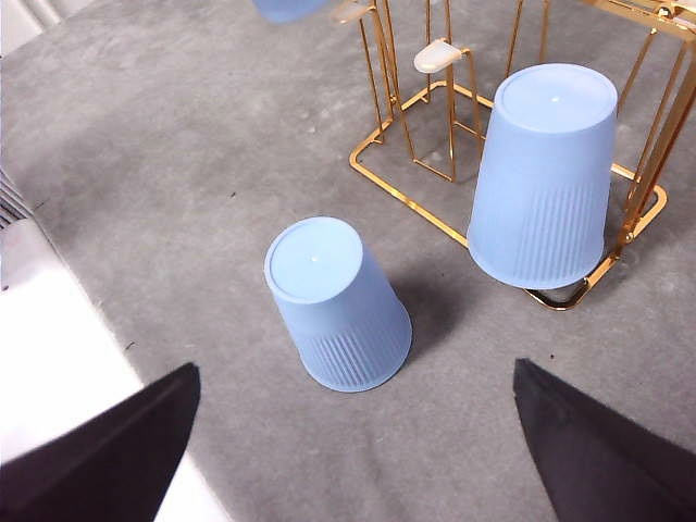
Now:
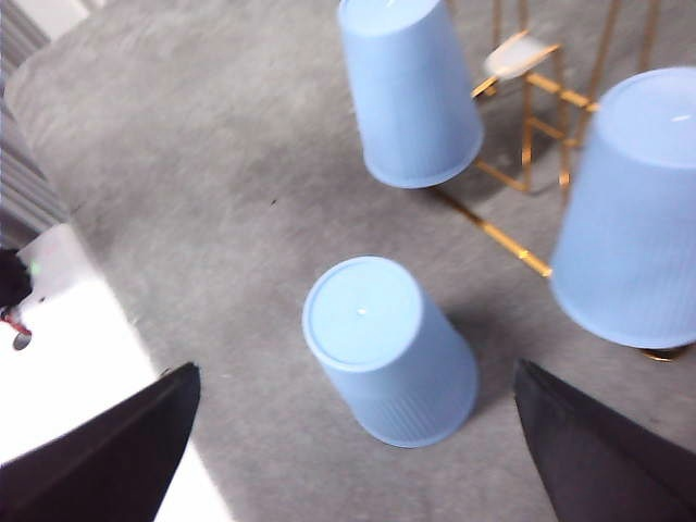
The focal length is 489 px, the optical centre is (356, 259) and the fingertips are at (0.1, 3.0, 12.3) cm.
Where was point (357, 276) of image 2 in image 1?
[311, 232]
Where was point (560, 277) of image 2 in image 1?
[473, 239]
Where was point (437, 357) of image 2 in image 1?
[377, 303]
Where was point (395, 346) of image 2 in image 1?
[341, 284]
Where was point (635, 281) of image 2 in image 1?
[527, 229]
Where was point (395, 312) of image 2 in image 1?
[341, 257]
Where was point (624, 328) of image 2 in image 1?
[523, 274]
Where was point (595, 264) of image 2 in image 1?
[498, 218]
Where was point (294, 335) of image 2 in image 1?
[252, 308]
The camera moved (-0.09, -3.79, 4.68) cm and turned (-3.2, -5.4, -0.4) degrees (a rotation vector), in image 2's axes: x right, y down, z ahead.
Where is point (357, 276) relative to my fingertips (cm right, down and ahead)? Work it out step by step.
In image 1: (311, 232)
Lens distortion: small
With the camera's turn undone = (311, 232) rotated by (3.2, 5.4, 0.4) degrees = (357, 204)
Shift in y = 204 - 276 = -72 px
Pixels from centre = 204 - 259 = -55 px
Depth = (focal length * move down - pixels from centre * move ahead) / shift = (489 * (-3.79) - (-55) * 4.68) / (-72) = (-1853.31 - (-257.4)) / (-72) = -1595.91 / (-72) = 22.2 cm
Right of the camera = (x - centre x) * depth / focal length = (357 - 356) * 22.2 / 489 = 0.0 cm
Down from the camera = (y - centre y) * depth / focal length = (276 - 259) * 22.2 / 489 = 0.8 cm
From the fingertips = (right, down, depth) - fingertips = (0.0, 0.8, 22.2) - (0.1, 3.0, 12.3) = (-0.1, -2.2, 9.9) cm
Between the fingers? no
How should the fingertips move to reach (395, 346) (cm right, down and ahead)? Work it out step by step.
In image 1: (341, 284)
Lens distortion: small
With the camera's turn undone = (341, 284) rotated by (3.2, 5.4, 0.4) degrees = (387, 257)
Shift in y = 257 - 346 = -89 px
Pixels from centre = 257 - 259 = -2 px
Depth = (focal length * move down - pixels from centre * move ahead) / shift = (489 * (-3.79) - (-2) * 4.68) / (-89) = (-1853.31 - (-9.36)) / (-89) = -1843.95 / (-89) = 20.7 cm
Right of the camera = (x - centre x) * depth / focal length = (395 - 356) * 20.7 / 489 = 1.7 cm
Down from the camera = (y - centre y) * depth / focal length = (346 - 259) * 20.7 / 489 = 3.7 cm
From the fingertips = (right, down, depth) - fingertips = (1.7, 3.7, 20.7) - (0.1, 3.0, 12.3) = (1.6, 0.7, 8.4) cm
Between the fingers? no
